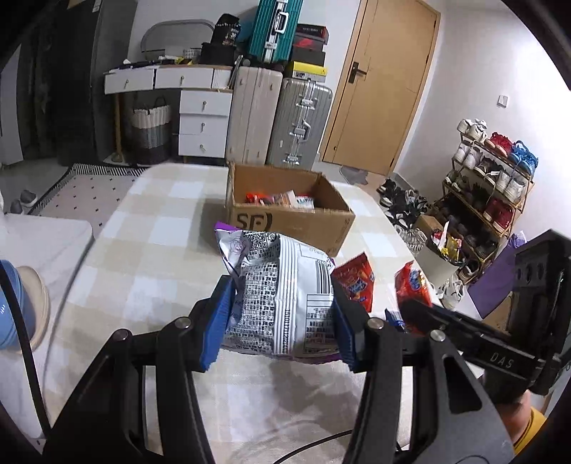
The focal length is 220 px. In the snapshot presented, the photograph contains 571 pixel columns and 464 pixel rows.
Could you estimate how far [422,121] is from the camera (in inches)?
92.97

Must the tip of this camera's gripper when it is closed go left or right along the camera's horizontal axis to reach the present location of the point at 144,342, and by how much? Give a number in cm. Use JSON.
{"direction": "left", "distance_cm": 5.1}

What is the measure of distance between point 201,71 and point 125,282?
5.383 feet

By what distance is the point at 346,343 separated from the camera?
75mm

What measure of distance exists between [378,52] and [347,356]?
2.88 metres

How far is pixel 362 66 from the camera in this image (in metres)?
1.88

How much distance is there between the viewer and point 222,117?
5.259 ft

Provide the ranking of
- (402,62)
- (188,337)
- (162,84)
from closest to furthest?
(188,337) → (162,84) → (402,62)

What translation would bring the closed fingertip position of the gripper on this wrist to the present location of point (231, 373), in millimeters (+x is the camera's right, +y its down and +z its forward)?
(-65, 168, 116)

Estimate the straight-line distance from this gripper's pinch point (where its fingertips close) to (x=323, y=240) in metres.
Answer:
0.30

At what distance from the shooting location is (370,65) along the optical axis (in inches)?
73.47

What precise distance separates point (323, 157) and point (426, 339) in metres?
2.75

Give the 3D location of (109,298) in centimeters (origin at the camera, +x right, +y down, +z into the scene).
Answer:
(-28.3, 12.1, 27.0)

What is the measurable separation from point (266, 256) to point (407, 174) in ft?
10.98

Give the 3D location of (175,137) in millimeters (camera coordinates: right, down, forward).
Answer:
(-967, -823, 1781)

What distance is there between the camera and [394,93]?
2.12 meters

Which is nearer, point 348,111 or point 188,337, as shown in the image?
point 188,337

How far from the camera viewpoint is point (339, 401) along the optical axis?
9.22 inches

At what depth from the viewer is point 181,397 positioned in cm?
4.2

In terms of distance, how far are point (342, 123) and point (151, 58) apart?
2195mm

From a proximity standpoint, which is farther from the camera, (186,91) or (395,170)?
(395,170)

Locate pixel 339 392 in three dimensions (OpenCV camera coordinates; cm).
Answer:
(9.0, 24.7, 24.7)

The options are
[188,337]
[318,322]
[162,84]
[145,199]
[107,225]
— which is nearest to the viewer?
[188,337]

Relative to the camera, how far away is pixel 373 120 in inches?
92.48

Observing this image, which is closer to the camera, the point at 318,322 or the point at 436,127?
the point at 318,322

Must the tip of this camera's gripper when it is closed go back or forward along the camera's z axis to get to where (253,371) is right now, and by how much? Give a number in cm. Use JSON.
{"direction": "forward", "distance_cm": 12.6}

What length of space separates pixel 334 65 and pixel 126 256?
2.52 m
